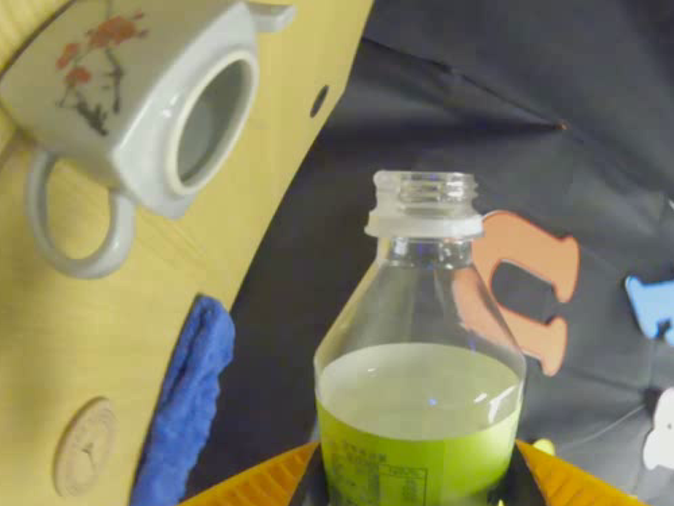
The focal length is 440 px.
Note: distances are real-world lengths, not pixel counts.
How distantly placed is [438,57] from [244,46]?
3.124ft

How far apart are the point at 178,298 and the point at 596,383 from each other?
2.830 ft

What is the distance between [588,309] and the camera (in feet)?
2.823

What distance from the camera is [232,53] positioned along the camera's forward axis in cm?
9.1

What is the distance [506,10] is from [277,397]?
0.906m

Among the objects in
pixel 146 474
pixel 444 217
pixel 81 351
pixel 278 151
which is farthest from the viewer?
pixel 278 151

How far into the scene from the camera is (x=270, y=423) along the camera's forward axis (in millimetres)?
613

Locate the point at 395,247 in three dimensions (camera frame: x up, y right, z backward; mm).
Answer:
(2, 16, -119)

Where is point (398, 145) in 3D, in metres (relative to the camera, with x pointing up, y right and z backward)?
(0.253, 0.121, -0.863)

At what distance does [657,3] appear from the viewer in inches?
22.98

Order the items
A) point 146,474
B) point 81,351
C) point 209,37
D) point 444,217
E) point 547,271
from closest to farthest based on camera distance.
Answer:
point 209,37 → point 444,217 → point 81,351 → point 146,474 → point 547,271

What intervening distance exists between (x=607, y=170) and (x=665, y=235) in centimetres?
33.2

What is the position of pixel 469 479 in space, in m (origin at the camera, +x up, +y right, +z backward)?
(-0.070, 0.033, -0.099)

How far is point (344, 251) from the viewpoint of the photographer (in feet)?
2.468

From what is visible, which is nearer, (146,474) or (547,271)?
(146,474)

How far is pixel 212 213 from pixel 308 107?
0.988ft

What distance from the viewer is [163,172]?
0.085 m

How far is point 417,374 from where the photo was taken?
0.102m

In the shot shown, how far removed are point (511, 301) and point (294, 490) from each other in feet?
2.590

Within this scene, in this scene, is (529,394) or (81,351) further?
(529,394)

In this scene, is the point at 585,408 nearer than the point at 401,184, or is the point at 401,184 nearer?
the point at 401,184

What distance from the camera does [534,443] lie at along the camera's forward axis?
69.7 centimetres

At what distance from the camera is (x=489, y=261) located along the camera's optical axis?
2.716ft
